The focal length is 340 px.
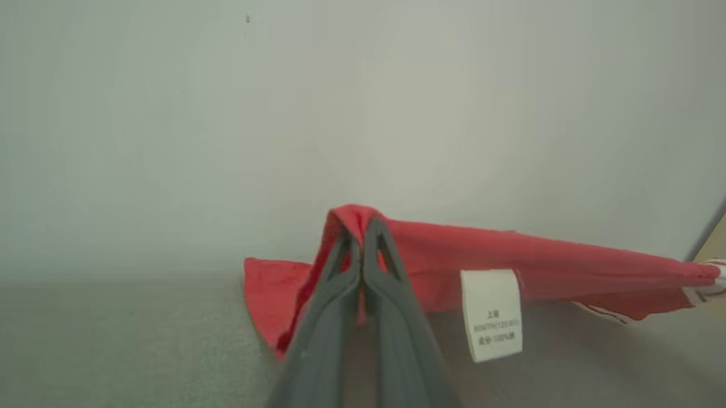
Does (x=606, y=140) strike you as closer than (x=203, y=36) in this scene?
No

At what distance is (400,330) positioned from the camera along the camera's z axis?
0.068 metres

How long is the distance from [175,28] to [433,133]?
37.7 cm

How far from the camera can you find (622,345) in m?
0.366

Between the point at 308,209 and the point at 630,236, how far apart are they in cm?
90.1

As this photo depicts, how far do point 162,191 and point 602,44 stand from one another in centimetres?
76.0

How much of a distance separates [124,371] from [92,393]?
21 mm

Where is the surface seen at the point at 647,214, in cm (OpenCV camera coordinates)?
(76.5, 2.8, 88.1)

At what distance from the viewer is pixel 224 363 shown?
236mm

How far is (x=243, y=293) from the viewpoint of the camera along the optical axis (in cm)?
31.6

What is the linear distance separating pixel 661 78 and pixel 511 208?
1.375 feet

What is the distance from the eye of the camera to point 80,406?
18.8 centimetres

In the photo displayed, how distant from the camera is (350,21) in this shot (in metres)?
0.437

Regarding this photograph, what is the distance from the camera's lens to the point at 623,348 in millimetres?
359

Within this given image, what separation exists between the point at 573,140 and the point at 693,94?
1.225 feet

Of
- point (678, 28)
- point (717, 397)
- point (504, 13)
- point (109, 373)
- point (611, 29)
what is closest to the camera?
point (109, 373)

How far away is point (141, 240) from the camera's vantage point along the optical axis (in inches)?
17.56

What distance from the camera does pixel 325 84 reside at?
457 millimetres

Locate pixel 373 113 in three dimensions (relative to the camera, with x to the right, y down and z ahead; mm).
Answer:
(18, -132, 497)

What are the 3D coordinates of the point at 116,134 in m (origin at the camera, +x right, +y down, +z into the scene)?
(-0.290, -0.083, 0.390)

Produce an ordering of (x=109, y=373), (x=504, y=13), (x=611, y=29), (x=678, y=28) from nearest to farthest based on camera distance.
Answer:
(x=109, y=373) → (x=504, y=13) → (x=611, y=29) → (x=678, y=28)

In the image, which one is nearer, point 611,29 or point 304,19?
point 304,19

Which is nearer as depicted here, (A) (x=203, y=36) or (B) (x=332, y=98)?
(A) (x=203, y=36)
